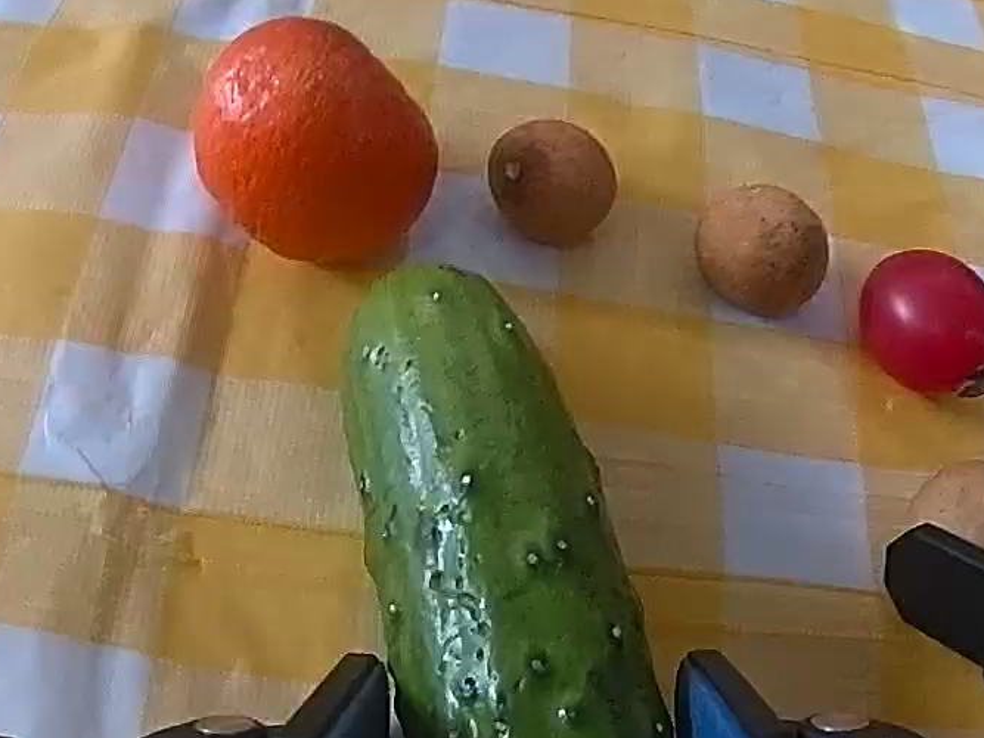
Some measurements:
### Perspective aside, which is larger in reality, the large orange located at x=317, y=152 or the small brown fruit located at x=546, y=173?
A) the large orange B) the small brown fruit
A)

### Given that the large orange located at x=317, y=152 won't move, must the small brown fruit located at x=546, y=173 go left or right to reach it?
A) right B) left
B)

